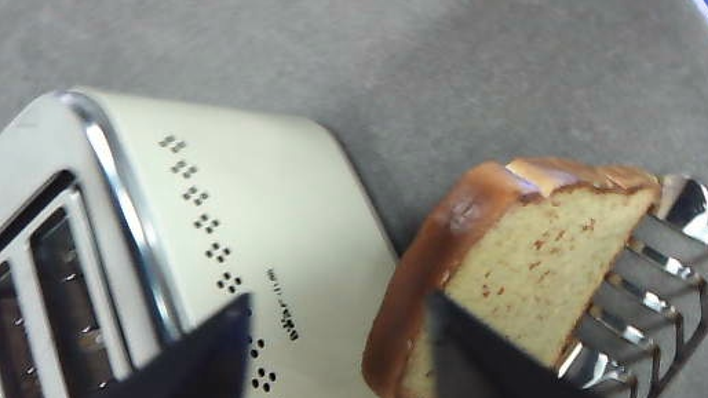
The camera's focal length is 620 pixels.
Query: How big is the sideways gap from the hand to the toaster near <262, 269>, and which way? Give it in inches.
Result: Left 1.3 inches
Query: Identify whether the bread near <515, 269> is left or right of the gripper in the image.
Result: Right
Query: What forward advance puts the fingertips level with the rack near <667, 295>? Give it in inches.
Result: 5.9 inches
Query: remaining end effector advance to the bread near <515, 269>? Give it in inches.
Result: 4.0 inches
Query: does the gripper need to shift left to line up with the rack near <667, 295>
Result: No
